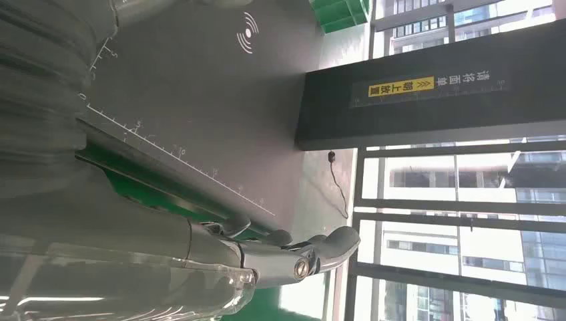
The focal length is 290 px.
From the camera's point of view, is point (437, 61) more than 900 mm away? no
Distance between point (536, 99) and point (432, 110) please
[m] approximately 0.109 m
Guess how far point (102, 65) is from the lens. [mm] approximately 220 mm
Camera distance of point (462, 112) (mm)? approximately 373 mm
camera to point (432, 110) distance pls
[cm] approximately 39.6 cm
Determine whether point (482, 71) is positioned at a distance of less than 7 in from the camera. no
